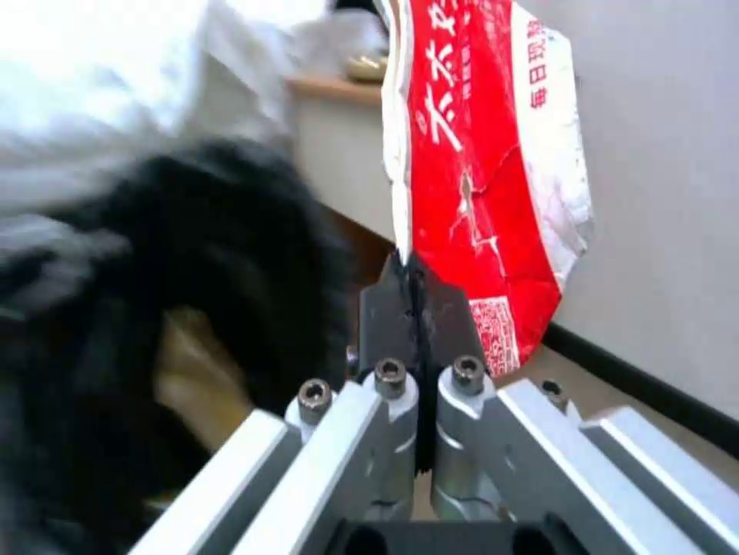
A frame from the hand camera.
- How far from the camera would you say the surface at column 58, row 112 is? Say it as you would aloud.
- Five hundred thirty-one millimetres
- Which is farther out, the surface at column 262, row 86 or the packet located at column 478, row 193?
- The surface at column 262, row 86
- Determine whether the surface at column 50, row 45 or the surface at column 586, row 119 is closer to the camera.
- The surface at column 50, row 45
- Less than 400 millimetres from the camera: is that where the surface at column 140, row 112 is? (Y/N)
- N
- Camera distance of the surface at column 454, row 245? Say it as you would aloud.
- One hundred fifty-six millimetres
- Calculate the distance from the packet located at column 478, row 193 to the surface at column 454, row 245. Say it as you would aloud.
- Twenty millimetres
- Roughly how far is the surface at column 140, row 112 from the surface at column 586, row 119 in the actual scene? Say it as you would aloud.
- Seven hundred eighty-one millimetres
- Work out how far the surface at column 665, row 193 is from the camera's viewpoint. Say it as you would aloud.
- Six hundred thirty-four millimetres
